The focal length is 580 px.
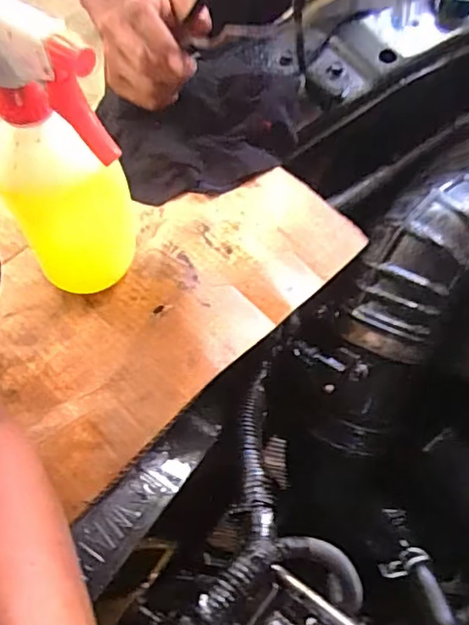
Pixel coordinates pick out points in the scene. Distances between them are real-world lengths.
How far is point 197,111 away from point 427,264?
0.225 m

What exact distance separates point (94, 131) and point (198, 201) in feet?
0.593

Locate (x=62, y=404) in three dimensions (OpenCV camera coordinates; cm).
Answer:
(-12.1, 6.5, 40.5)

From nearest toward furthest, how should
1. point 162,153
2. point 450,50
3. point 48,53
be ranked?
point 48,53 < point 162,153 < point 450,50

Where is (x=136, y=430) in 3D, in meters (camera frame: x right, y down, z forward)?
(-0.066, 0.079, 0.380)

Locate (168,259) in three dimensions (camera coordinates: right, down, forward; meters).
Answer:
(-0.051, -0.039, 0.449)

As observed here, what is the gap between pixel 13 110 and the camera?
31.5cm

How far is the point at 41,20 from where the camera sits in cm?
26.2

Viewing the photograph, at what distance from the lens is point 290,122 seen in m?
0.490

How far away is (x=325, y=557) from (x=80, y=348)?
8.93 inches

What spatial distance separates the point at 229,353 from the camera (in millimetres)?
395

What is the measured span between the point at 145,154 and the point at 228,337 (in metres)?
0.184

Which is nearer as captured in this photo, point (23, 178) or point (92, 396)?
point (23, 178)

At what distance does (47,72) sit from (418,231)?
28.0 cm

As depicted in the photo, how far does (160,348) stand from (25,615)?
0.197m

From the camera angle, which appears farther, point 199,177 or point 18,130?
point 199,177

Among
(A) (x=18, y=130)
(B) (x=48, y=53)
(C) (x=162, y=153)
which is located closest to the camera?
(B) (x=48, y=53)

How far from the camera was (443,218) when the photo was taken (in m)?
0.442

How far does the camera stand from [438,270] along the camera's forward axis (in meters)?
0.432

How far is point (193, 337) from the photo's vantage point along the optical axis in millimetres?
405

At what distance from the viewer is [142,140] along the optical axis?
49.5 cm

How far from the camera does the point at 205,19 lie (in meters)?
0.424

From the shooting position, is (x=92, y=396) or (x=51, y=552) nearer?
(x=51, y=552)
